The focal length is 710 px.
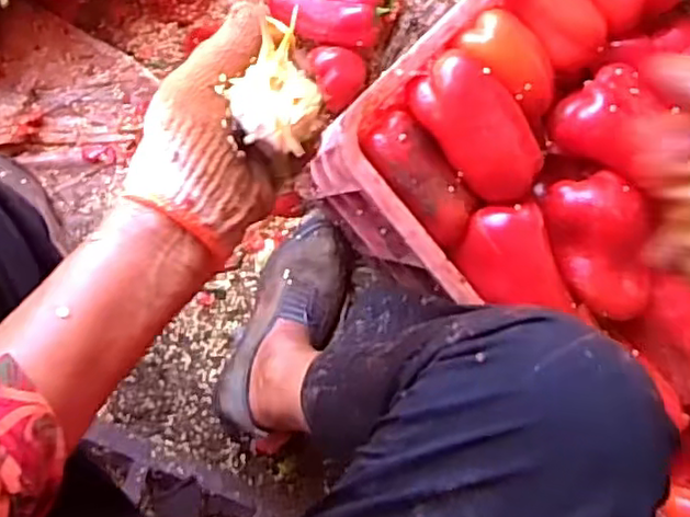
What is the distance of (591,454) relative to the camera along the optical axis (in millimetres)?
408

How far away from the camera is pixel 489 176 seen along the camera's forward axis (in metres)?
0.574

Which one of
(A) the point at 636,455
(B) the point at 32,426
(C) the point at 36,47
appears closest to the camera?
(B) the point at 32,426

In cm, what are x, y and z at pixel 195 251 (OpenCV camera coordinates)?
(-7.7, -0.4, 35.9)

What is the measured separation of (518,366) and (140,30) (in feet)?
1.980

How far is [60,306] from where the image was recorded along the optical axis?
1.069 feet

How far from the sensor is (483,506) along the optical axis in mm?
417

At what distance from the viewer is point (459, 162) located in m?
0.569

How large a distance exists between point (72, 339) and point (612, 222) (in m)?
0.422

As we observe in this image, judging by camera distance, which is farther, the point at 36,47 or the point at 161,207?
the point at 36,47

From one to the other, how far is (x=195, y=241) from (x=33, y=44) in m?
0.553

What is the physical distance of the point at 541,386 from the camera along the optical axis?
411 mm

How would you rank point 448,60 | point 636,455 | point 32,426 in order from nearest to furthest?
point 32,426
point 636,455
point 448,60

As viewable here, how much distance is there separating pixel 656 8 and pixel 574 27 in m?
0.069

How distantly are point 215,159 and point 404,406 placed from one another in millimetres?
205

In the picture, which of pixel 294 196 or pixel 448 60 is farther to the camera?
pixel 294 196

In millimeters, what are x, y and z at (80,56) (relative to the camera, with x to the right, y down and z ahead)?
(-314, -240, 783)

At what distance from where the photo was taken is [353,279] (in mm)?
848

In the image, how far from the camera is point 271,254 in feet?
2.636

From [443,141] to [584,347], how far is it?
206 millimetres

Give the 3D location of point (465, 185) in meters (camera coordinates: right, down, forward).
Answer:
(0.093, -0.061, 0.584)

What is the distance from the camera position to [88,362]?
336mm
